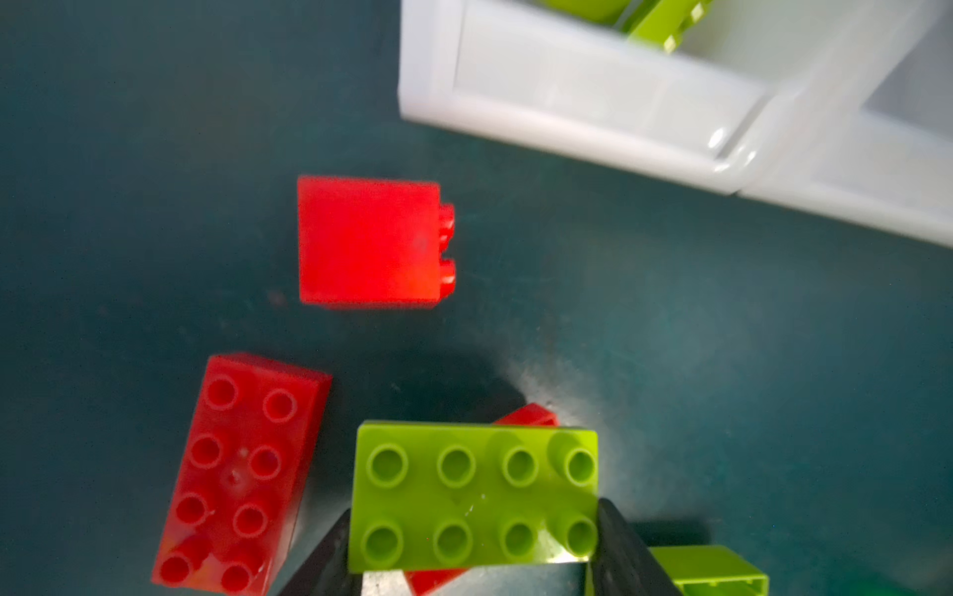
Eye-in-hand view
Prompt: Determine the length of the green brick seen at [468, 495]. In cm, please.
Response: 6.2 cm

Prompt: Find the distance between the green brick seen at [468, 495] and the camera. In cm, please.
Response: 8.2 cm

